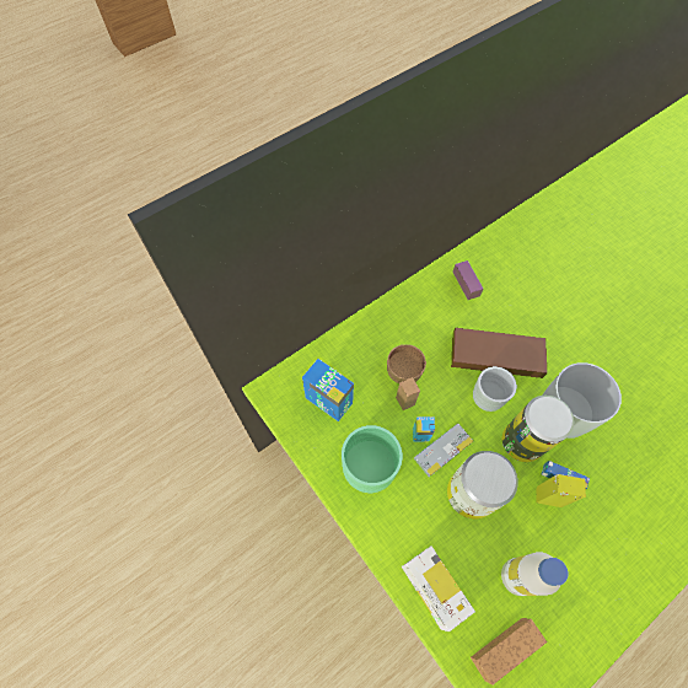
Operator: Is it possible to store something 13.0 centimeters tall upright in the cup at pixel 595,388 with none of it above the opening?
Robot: no
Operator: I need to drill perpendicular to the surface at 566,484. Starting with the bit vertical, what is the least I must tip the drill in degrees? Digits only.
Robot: 0
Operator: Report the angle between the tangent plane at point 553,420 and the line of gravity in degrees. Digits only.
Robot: 90
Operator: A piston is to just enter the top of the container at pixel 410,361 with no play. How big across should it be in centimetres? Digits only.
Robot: 5.9
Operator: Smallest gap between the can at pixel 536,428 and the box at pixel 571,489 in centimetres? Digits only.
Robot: 3.6
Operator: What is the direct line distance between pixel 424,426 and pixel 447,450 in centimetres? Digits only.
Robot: 6.7
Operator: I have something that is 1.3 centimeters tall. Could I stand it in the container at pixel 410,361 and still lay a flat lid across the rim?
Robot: yes
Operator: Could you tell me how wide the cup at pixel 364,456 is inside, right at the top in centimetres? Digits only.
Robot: 7.9
